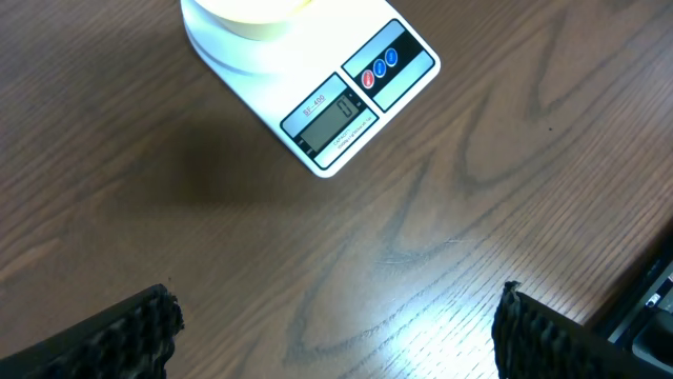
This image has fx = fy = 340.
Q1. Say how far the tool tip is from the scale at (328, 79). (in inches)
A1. 9 in

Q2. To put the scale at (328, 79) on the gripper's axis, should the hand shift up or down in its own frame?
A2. up

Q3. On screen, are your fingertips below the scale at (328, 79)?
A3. yes

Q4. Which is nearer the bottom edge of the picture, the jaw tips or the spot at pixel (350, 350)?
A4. the spot at pixel (350, 350)

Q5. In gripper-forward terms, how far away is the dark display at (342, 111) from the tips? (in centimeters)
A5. 22 cm

